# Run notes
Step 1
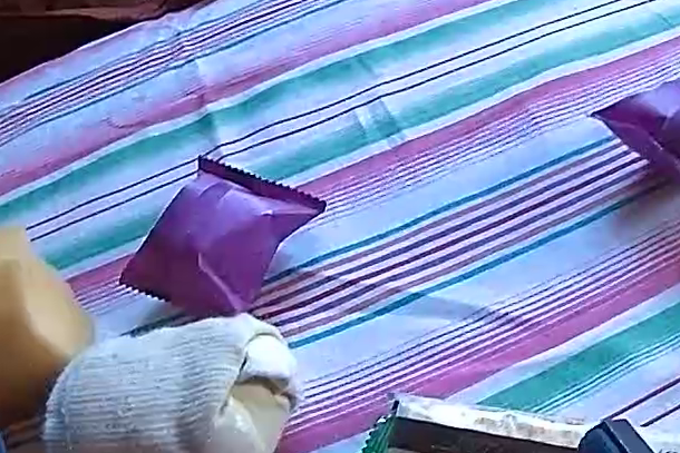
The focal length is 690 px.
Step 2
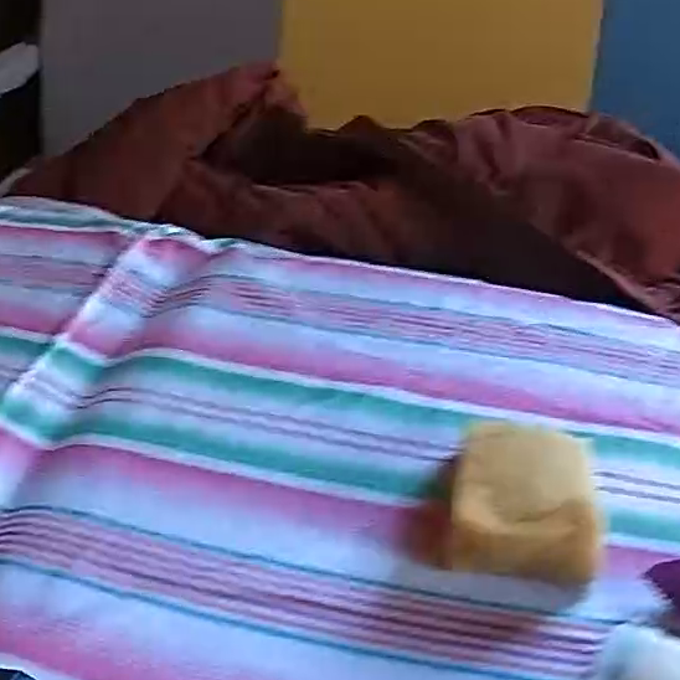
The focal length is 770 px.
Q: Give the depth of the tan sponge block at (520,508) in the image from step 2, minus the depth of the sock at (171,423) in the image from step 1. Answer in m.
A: 0.092 m
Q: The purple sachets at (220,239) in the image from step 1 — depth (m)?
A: Roughly 0.241 m
